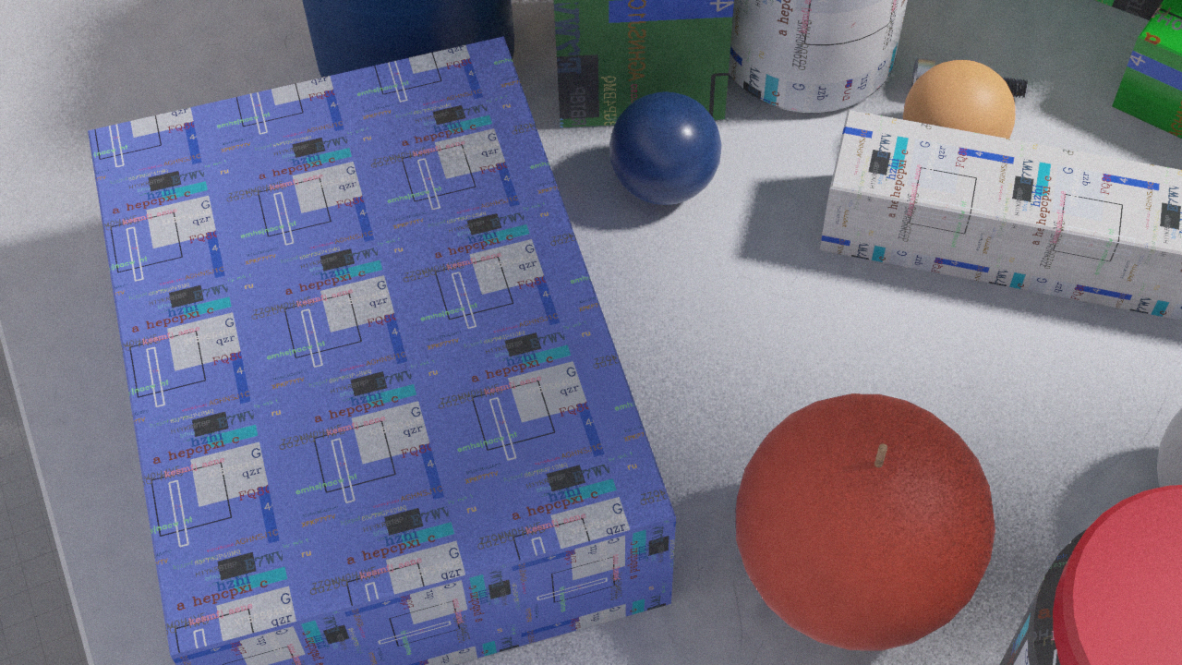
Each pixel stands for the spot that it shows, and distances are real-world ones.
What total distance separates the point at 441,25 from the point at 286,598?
0.246 metres

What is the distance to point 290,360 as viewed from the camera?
522 millimetres

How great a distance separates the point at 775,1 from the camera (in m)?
0.611

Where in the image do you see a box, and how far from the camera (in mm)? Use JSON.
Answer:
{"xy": [373, 375], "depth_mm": 518}

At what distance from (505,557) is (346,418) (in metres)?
0.071

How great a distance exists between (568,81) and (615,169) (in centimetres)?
4.3

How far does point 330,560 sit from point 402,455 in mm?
40

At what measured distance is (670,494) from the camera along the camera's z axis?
56.7cm

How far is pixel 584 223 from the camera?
0.633 metres

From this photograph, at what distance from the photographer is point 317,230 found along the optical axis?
0.551 m

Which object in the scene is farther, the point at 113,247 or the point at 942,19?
the point at 942,19

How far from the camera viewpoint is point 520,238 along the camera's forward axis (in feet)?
1.795

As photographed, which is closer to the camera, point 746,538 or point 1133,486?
point 746,538

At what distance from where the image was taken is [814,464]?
1.610 feet

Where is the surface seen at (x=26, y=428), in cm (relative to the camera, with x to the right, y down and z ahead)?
(-20.5, 3.5, 58.8)

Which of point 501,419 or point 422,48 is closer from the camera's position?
point 501,419

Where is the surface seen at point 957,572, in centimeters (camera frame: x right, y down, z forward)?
(11.0, 7.2, 48.7)

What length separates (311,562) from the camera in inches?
19.00
